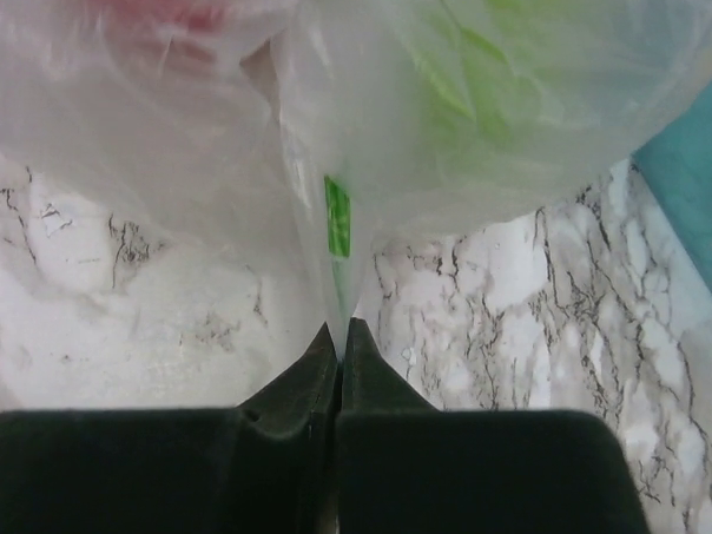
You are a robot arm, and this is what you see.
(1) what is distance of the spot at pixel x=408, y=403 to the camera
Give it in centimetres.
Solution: Approximately 8.1 centimetres.
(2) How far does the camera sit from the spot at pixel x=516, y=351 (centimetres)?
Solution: About 19.0 centimetres from the camera.
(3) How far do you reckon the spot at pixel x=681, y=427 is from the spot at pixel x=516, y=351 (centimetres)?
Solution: Best guess: 8.9 centimetres.
